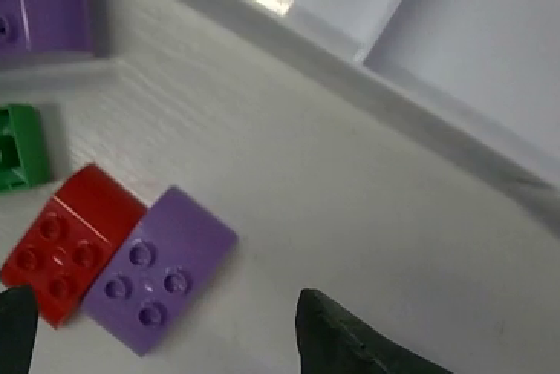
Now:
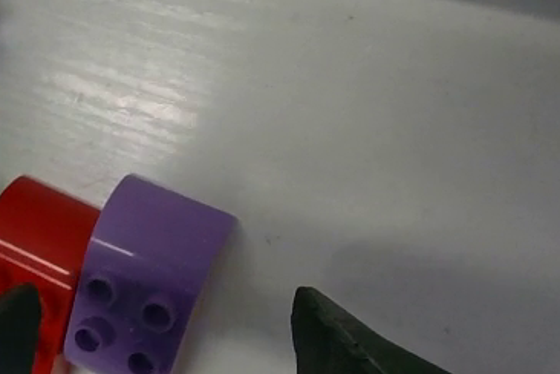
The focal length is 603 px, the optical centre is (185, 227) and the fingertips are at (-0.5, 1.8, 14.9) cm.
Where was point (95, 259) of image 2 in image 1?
[139, 236]
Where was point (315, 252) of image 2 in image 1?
[286, 272]
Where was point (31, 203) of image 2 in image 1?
[97, 185]
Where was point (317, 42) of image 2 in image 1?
[328, 139]
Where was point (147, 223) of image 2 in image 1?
[179, 223]
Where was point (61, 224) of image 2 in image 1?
[114, 207]
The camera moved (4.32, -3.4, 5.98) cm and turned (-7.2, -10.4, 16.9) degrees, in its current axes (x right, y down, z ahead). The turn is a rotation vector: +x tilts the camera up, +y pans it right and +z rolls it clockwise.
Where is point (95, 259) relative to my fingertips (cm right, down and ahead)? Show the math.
In image 1: (139, 236)
Lens distortion: small
With the camera's turn undone = (139, 236) rotated by (7.2, 10.4, -16.9) degrees = (241, 158)
Parallax in x = 241 − 95 = 146 px
Pixels from centre = 241 − 185 = 56 px
Depth = (focal length × move right − pixels from centre × move ahead) / parallax = (603 × 4.32 − 56 × 5.98) / 146 = (2604.96 − 334.88) / 146 = 2270.08 / 146 = 15.5 cm
Right of the camera = (x − centre x) × depth / focal length = (95 − 185) × 15.5 / 603 = -2.3 cm
Down from the camera = (y − centre y) × depth / focal length = (259 − 227) × 15.5 / 603 = 0.8 cm
From the fingertips = (right, down, depth) − fingertips = (-2.3, 0.8, 15.5) − (-0.5, 1.8, 14.9) = (-1.8, -1.0, 0.6) cm
Would closing now pinch that exact spot? maybe
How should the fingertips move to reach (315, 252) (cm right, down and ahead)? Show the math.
In image 1: (286, 272)
Lens distortion: small
With the camera's turn undone = (286, 272) rotated by (7.2, 10.4, -16.9) degrees = (400, 148)
Parallax in y = 148 − 252 = -104 px
Pixels from centre = 148 − 227 = -79 px
Depth = (focal length × move down − pixels from centre × move ahead) / parallax = (603 × (-3.4) − (-79) × 5.98) / (-104) = (-2050.2 − (-472.42)) / (-104) = -1577.78 / (-104) = 15.2 cm
Right of the camera = (x − centre x) × depth / focal length = (315 − 185) × 15.2 / 603 = 3.3 cm
Down from the camera = (y − centre y) × depth / focal length = (252 − 227) × 15.2 / 603 = 0.6 cm
From the fingertips = (right, down, depth) − fingertips = (3.3, 0.6, 15.2) − (-0.5, 1.8, 14.9) = (3.8, -1.2, 0.3) cm
Would closing now pinch that exact spot? maybe
